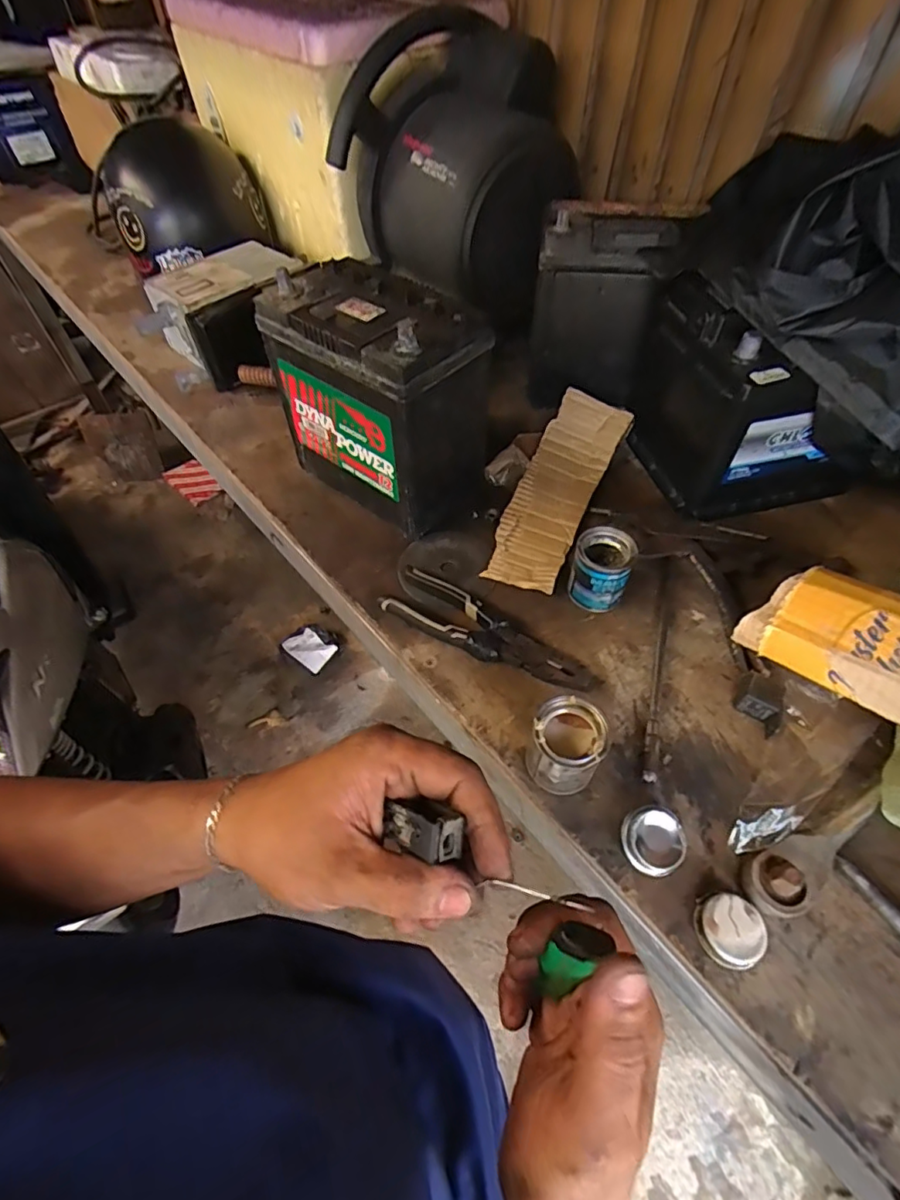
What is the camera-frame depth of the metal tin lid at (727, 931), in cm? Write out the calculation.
Edges: (731, 892), (731, 970)
Physical span parallel to the image plane ≈ 5.3 cm
Span in pixels = 970 − 892 = 78 px
Focal length ≈ 540 px
Distance = focal length × physical span / span in pixels = 540 × 5.3 / 78 = 36.7 cm
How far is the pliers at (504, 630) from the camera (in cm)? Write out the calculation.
Edges: (401, 585), (599, 687)
Physical span parallel to the image plane ≈ 20.6 cm
Span in pixels = √((599 − 401)² + (687 − 585)²) = 223 px
Distance = focal length × physical span / span in pixels = 540 × 20.6 / 223 = 49.9 cm
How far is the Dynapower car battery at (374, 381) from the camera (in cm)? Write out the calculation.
Edges: (376, 265), (376, 514)
Physical span parallel to the image plane ≈ 26.1 cm
Span in pixels = 514 − 265 = 249 px
Distance = focal length × physical span / span in pixels = 540 × 26.1 / 249 = 56.6 cm
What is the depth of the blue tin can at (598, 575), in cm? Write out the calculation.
Edges: (614, 527), (585, 611)
Physical span parallel to the image plane ≈ 8.5 cm
Span in pixels = √((614 − 585)² + (611 − 527)²) = 89 px
Distance = focal length × physical span / span in pixels = 540 × 8.5 / 89 = 51.6 cm
